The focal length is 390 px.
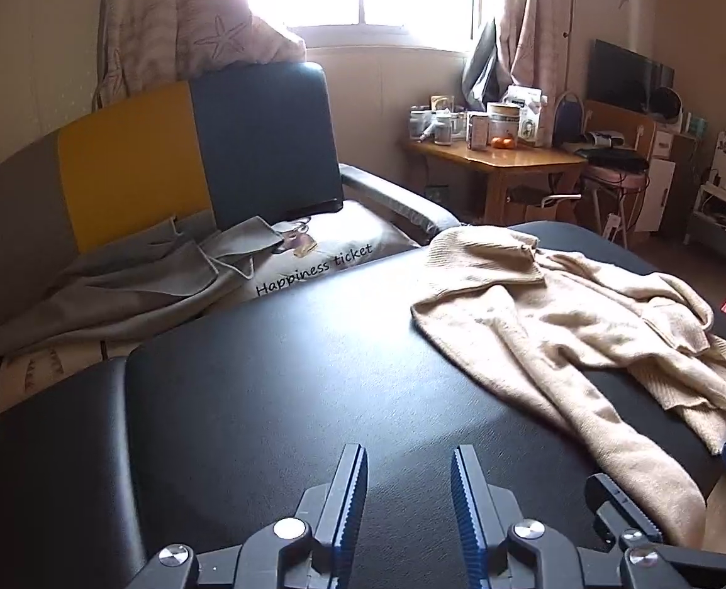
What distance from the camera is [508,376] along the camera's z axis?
37.5cm

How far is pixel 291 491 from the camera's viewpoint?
0.301m

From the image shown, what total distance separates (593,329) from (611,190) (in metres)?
1.443

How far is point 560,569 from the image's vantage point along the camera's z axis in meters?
0.052

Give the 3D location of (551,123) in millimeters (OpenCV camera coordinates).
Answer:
(767, -768, 1409)

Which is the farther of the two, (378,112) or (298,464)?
(378,112)

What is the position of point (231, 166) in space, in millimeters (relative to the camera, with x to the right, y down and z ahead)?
(-345, -344, 942)

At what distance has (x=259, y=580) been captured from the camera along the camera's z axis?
0.186ft

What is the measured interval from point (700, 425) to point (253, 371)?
0.512m

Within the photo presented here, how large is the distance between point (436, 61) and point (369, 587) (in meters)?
1.678

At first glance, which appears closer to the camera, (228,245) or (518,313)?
(518,313)

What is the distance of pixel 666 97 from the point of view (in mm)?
1680

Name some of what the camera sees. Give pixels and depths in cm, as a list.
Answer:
- black padded table (266,391): 40.7 cm
- beige knit sweater (543,316): 45.6 cm
- printed pillow (323,259): 83.6 cm
- sofa (197,159): 89.6 cm
- grey cloth (121,285): 71.9 cm

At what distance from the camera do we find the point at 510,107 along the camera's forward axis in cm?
125.4

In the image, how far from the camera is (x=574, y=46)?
153.1 centimetres

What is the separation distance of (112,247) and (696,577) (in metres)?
0.991

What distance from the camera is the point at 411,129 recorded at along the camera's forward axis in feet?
4.559
